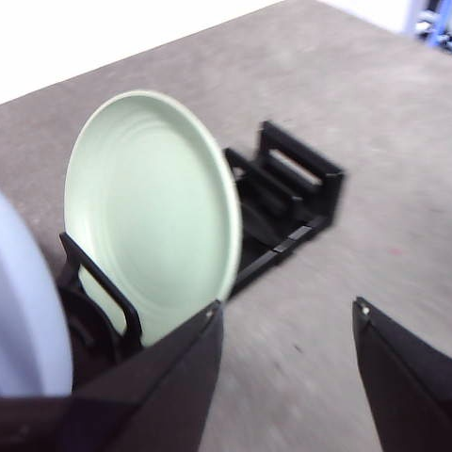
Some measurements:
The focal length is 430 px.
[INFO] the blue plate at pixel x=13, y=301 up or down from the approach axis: down
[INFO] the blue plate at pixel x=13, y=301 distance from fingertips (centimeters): 15.5
